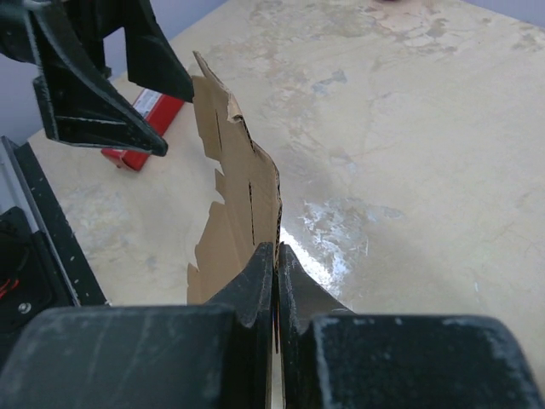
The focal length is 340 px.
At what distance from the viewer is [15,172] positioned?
22.42 inches

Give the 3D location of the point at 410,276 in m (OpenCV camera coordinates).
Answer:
(0.138, 0.071, 0.353)

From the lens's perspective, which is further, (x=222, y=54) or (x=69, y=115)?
(x=222, y=54)

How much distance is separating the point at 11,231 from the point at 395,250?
1.736 ft

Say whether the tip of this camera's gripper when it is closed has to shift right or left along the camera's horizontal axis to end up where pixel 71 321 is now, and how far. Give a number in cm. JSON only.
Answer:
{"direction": "left", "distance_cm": 1.9}

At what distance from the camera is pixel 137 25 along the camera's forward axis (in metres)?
0.293

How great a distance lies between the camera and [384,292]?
1.152ft

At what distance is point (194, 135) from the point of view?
522 mm

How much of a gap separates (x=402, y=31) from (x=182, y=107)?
37.8 centimetres

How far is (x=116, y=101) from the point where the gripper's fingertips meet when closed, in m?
0.175

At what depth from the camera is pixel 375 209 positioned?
15.67 inches

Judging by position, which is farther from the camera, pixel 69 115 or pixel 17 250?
pixel 17 250

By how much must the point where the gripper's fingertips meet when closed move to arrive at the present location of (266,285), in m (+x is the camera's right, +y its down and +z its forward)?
(-0.002, 0.003, -0.054)

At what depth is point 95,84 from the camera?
227mm

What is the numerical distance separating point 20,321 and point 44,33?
377 millimetres

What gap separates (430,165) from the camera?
409 millimetres

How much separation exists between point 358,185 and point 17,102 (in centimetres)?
62.5

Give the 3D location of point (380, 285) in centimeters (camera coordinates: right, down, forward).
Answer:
(10.7, 8.1, 35.5)

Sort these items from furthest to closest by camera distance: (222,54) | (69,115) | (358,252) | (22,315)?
1. (222,54)
2. (22,315)
3. (358,252)
4. (69,115)

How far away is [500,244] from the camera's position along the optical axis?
13.72 inches

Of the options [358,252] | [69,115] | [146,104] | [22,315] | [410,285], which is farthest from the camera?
[146,104]

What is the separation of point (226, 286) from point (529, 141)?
0.449m

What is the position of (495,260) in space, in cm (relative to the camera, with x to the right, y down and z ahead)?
(22.3, 5.2, 34.2)

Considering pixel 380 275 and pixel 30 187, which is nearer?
pixel 380 275

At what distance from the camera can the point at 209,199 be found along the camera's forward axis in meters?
0.457

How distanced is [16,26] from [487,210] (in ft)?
1.473

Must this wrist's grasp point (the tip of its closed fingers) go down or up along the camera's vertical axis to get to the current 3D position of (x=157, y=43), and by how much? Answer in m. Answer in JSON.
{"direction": "up", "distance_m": 0.169}
